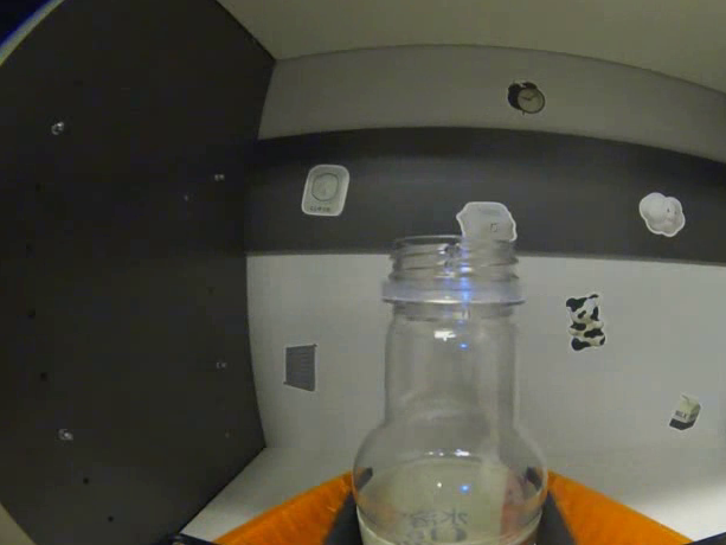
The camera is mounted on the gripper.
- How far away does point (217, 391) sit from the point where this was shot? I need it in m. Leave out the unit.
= 0.265
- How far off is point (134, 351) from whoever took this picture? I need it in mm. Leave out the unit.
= 186
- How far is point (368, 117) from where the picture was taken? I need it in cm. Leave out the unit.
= 29.8
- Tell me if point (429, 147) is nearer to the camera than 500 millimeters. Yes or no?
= yes
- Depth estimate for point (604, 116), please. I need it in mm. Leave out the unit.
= 254
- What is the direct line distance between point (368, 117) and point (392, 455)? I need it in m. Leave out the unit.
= 0.290
